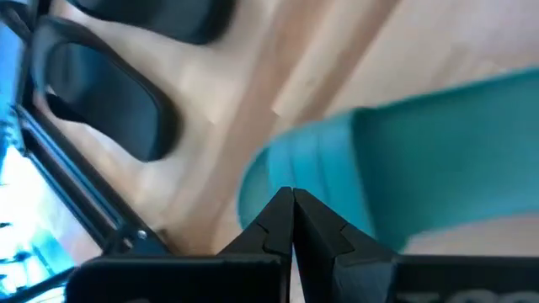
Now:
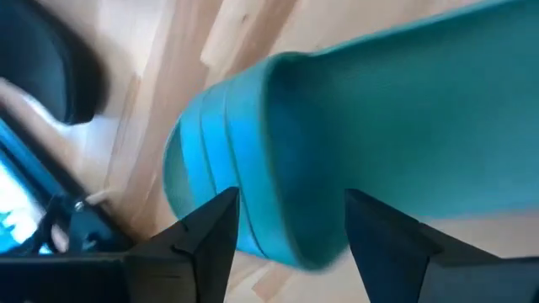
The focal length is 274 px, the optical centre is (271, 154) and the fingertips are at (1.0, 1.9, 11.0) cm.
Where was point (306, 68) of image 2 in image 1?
[372, 117]
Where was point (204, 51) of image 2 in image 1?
[274, 104]
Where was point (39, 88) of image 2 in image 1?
[120, 132]
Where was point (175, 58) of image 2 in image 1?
[249, 108]
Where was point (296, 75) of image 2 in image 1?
[366, 122]
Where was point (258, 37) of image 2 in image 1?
[321, 94]
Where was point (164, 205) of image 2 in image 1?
[230, 228]
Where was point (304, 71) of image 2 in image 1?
[371, 119]
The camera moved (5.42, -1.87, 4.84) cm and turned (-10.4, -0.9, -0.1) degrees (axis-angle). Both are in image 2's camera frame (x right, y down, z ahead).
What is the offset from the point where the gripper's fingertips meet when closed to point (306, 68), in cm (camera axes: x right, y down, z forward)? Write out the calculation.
Same point in image 1: (372, 117)
Lens distortion: small
Without the rotation = (372, 117) rotated by (10.4, 0.9, 0.1) degrees = (381, 64)
Disparity in x = 381 - 306 = 75 px
Pixels from centre = 381 - 271 = 110 px
Depth = (focal length * move right - pixels from centre * move ahead) / disparity = (274 * 5.42 - 110 * 4.84) / 75 = (1485.08 - 532.4) / 75 = 952.68 / 75 = 12.7 cm
Right of the camera = (x - centre x) * depth / focal length = (306 - 271) * 12.7 / 274 = 1.6 cm
Down from the camera = (y - centre y) * depth / focal length = (68 - 154) * 12.7 / 274 = -4.0 cm
From the fingertips = (right, down, depth) - fingertips = (1.6, -4.0, 12.7) - (1.0, 1.9, 11.0) = (0.6, -5.9, 1.7) cm
Is that point where the fingertips would close? no
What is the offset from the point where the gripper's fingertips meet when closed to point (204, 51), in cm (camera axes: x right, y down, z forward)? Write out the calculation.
Same point in image 1: (274, 104)
Lens distortion: small
Without the rotation = (274, 104) rotated by (10.4, 0.9, 0.1) degrees = (279, 50)
Disparity in x = 279 - 204 = 75 px
Pixels from centre = 279 - 271 = 8 px
Depth = (focal length * move right - pixels from centre * move ahead) / disparity = (274 * 5.42 - 8 * 4.84) / 75 = (1485.08 - 38.72) / 75 = 1446.36 / 75 = 19.3 cm
Right of the camera = (x - centre x) * depth / focal length = (204 - 271) * 19.3 / 274 = -4.7 cm
Down from the camera = (y - centre y) * depth / focal length = (51 - 154) * 19.3 / 274 = -7.3 cm
From the fingertips = (right, down, depth) - fingertips = (-4.7, -7.3, 19.3) - (1.0, 1.9, 11.0) = (-5.7, -9.2, 8.3) cm
Is that point where the fingertips would close? no
